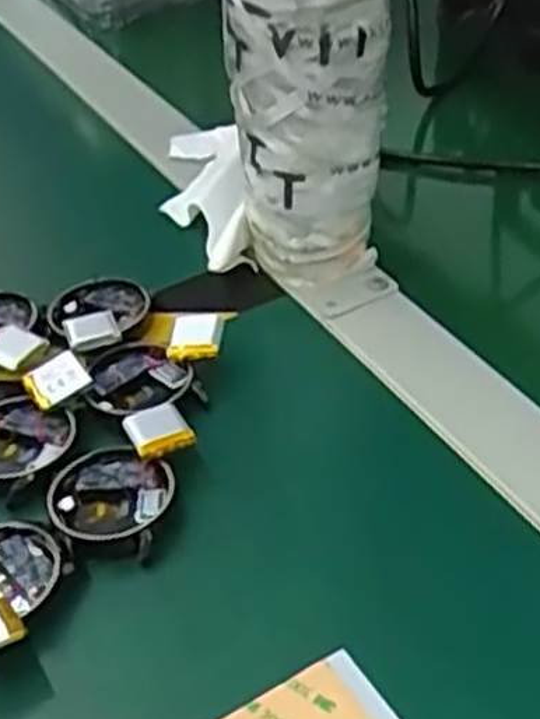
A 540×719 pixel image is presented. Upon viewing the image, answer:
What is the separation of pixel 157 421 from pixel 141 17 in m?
0.499

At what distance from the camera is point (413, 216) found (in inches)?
25.69

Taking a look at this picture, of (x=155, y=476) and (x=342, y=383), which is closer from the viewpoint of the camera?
(x=155, y=476)

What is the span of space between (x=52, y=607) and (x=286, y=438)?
0.445ft

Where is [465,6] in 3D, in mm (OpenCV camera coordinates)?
(136, -245, 693)

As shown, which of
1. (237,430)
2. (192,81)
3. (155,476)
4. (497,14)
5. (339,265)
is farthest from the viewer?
(192,81)

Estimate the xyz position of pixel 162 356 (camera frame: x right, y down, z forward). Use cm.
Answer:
(-4.4, -0.1, 41.1)

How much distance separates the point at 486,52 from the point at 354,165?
1.036 feet

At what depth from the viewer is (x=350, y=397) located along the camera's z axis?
426mm

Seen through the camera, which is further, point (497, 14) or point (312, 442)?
point (497, 14)

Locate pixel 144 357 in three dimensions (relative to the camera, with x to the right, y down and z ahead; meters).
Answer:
(-0.052, -0.001, 0.413)

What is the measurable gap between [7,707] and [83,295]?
7.59 inches

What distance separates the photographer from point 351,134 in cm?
41.2

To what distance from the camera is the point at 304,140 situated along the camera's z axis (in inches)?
16.06

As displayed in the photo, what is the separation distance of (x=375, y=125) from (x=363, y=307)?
0.258 ft

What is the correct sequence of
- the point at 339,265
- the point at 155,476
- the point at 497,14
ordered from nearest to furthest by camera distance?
the point at 155,476
the point at 339,265
the point at 497,14

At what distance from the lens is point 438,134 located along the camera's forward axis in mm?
761

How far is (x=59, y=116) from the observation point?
0.801 m

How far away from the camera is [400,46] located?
555 mm

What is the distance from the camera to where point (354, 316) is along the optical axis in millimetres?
439

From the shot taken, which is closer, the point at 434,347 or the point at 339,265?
the point at 434,347

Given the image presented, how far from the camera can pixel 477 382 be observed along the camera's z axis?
15.33 inches
